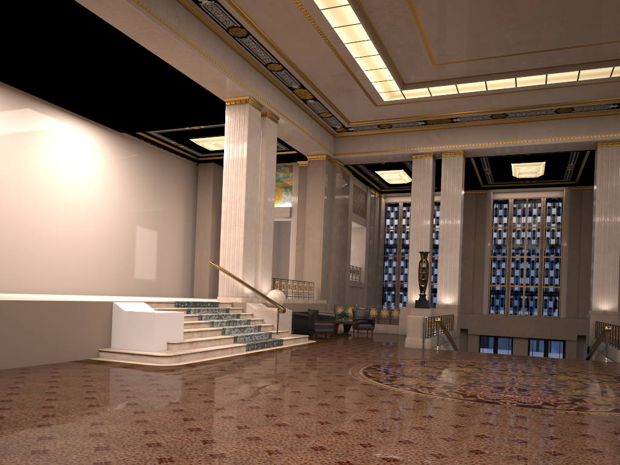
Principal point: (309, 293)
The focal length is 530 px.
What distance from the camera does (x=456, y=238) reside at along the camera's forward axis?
18.2 meters

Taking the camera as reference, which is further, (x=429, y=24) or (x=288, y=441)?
(x=429, y=24)

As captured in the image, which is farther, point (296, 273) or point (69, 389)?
point (296, 273)

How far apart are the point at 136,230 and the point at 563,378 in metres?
14.4

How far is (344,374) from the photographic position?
27.0ft

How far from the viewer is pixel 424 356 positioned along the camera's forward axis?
37.1ft

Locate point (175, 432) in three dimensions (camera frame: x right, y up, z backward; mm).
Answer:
(-1118, -1158, -4448)

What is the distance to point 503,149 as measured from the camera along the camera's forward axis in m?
17.8

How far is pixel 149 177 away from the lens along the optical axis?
18933mm

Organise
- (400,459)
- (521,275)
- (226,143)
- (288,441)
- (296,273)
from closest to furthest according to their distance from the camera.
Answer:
(400,459) < (288,441) < (226,143) < (296,273) < (521,275)

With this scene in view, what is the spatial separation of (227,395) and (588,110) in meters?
15.5

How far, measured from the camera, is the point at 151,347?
29.7 feet

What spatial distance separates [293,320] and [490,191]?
13.0 meters

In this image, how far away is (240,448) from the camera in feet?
13.3

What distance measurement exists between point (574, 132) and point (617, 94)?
169cm

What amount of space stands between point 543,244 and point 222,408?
21.9 m

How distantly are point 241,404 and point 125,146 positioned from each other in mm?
14559

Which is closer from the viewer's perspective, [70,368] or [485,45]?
[70,368]

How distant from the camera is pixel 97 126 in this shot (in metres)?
16.6

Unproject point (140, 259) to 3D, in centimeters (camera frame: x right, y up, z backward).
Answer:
(-593, 120, -1864)

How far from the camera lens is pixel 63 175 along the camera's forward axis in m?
15.5

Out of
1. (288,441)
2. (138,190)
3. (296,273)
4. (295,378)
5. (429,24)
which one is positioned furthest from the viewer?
(296,273)

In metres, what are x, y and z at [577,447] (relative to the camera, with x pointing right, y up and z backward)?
(2.24, -1.29, -4.45)
